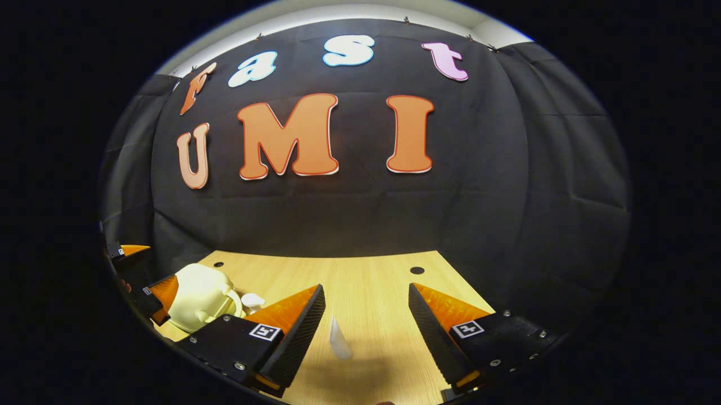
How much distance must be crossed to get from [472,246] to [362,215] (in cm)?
51.3

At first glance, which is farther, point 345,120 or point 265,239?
point 265,239

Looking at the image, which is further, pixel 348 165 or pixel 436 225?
pixel 436 225

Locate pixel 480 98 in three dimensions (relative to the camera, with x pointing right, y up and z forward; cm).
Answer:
(48.9, 51.2, 48.9)

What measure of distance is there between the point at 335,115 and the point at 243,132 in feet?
1.093

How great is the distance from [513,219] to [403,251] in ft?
1.625

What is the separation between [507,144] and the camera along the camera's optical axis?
0.484 metres

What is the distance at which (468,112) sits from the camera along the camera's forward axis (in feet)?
1.692

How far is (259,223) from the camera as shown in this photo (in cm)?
62.4

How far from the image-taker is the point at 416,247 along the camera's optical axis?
0.717 metres

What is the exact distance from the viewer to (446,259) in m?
0.756

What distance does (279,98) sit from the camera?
0.450 meters

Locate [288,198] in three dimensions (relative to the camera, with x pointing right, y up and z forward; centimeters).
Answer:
(-25.4, 3.3, 59.4)

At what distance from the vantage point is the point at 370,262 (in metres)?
0.668

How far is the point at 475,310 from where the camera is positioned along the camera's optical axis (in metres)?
0.081

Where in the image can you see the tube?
(339, 339)

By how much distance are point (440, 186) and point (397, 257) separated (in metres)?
0.357

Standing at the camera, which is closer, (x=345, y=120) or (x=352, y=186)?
(x=345, y=120)
